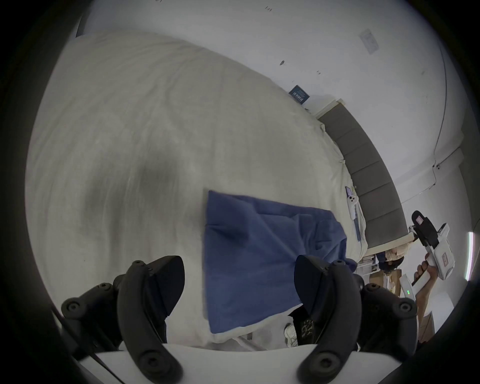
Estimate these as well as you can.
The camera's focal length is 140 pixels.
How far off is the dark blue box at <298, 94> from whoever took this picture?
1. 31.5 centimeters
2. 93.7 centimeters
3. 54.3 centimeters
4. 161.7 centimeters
2
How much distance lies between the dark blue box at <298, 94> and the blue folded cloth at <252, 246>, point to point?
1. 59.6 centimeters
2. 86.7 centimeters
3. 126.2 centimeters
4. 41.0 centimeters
3
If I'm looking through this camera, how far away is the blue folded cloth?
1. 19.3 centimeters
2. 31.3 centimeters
1
